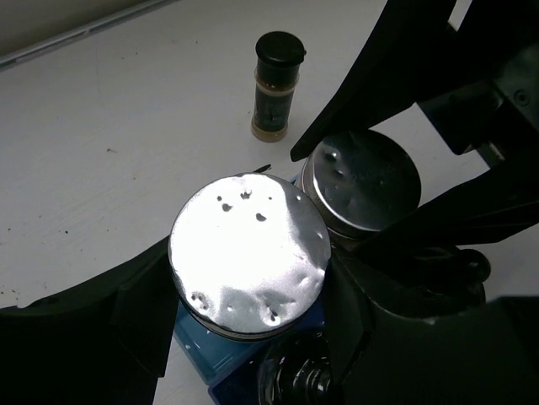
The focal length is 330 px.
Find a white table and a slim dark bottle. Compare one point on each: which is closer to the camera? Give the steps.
White table: at (110, 126), depth ≈ 34.9 cm
Slim dark bottle: at (277, 84), depth ≈ 28.6 cm
Compare the depths: 28.6 < 34.9
Answer: slim dark bottle
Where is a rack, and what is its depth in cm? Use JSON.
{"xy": [215, 359], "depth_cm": 25.0}
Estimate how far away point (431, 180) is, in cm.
35.0
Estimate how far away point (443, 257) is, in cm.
15.6
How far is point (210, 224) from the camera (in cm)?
11.6
